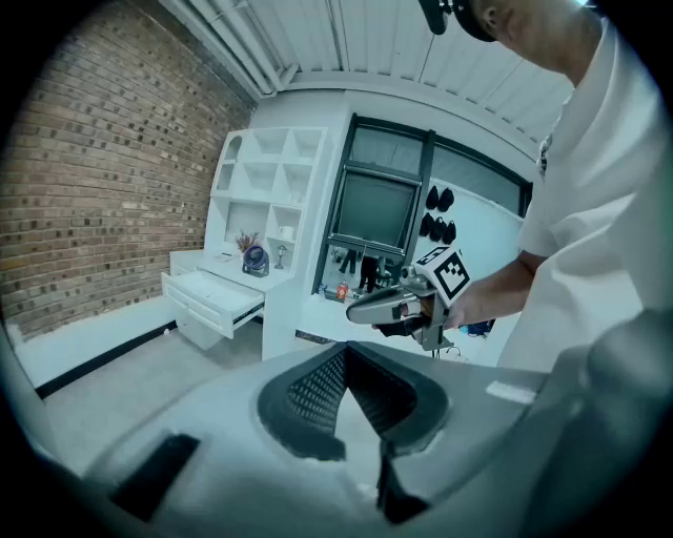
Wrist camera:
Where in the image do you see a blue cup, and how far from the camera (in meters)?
no blue cup visible

